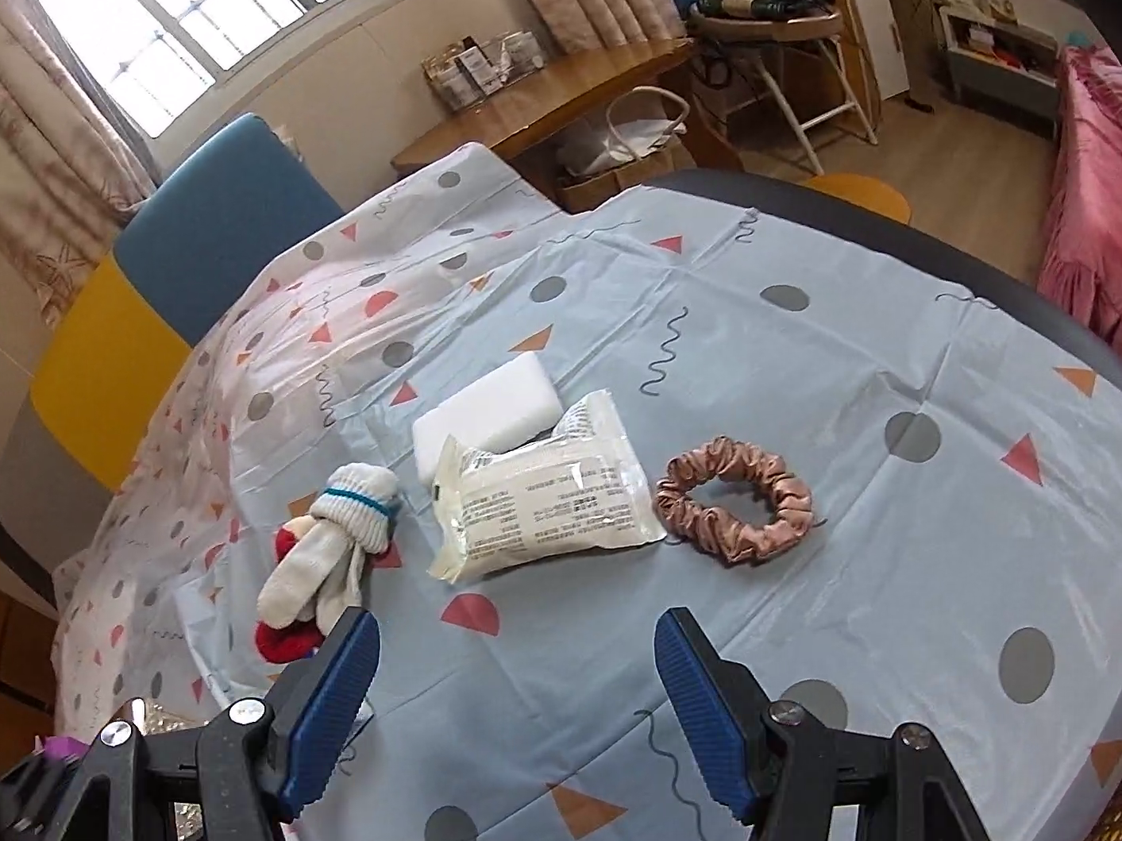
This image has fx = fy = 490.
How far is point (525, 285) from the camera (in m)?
0.39
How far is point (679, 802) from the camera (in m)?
0.15
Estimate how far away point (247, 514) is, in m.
0.36
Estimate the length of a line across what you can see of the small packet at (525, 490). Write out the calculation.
True span ≈ 10.8 cm
Edge pixels: (435, 513), (639, 463)
Span in pixels = √((639 − 435)² + (513 − 463)²) = 210 px
